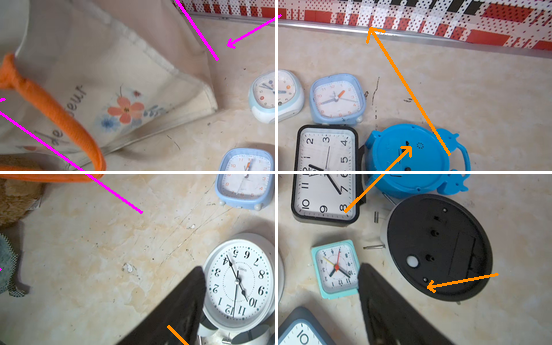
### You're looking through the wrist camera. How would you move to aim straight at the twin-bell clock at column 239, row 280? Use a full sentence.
The sideways and vertical offset from the gripper's axis to the twin-bell clock at column 239, row 280 is 54 millimetres to the left and 154 millimetres down.

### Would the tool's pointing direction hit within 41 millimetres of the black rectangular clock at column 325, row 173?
No

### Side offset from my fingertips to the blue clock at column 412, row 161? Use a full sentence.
The TCP must translate sideways to align with the blue clock at column 412, row 161, by 200 millimetres to the right.

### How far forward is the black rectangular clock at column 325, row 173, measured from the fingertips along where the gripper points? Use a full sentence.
Only counting the approach direction, the black rectangular clock at column 325, row 173 is forward of the fingertip plane by 205 millimetres.

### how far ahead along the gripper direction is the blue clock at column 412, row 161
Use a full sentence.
The forward offset of the blue clock at column 412, row 161 from the gripper's fingertips along the gripper's axis is 205 millimetres.

